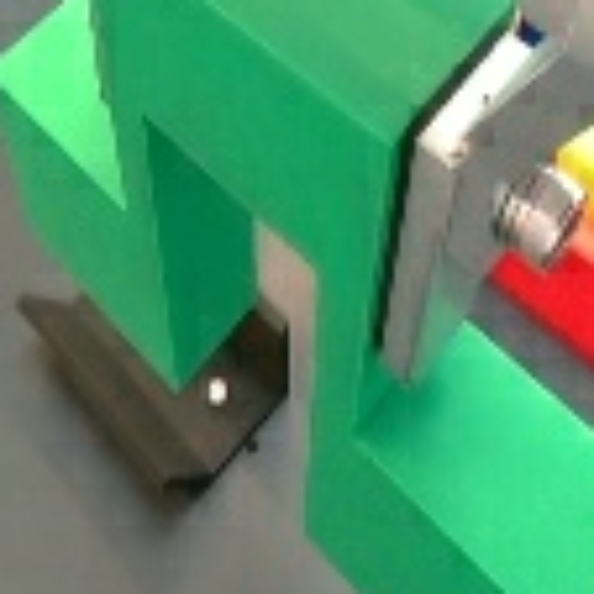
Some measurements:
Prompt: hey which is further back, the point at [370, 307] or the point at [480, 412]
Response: The point at [480, 412].

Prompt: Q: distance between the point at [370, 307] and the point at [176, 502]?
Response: 31 centimetres.

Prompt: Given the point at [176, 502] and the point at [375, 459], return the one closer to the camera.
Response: The point at [375, 459].

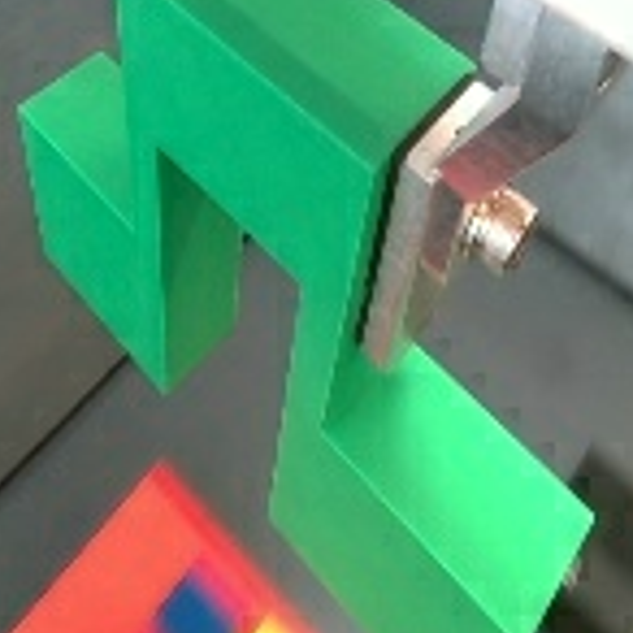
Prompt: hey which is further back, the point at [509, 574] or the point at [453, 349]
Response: The point at [453, 349].

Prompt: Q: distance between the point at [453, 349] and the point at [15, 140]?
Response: 33 centimetres.

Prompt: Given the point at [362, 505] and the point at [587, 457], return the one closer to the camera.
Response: The point at [362, 505].

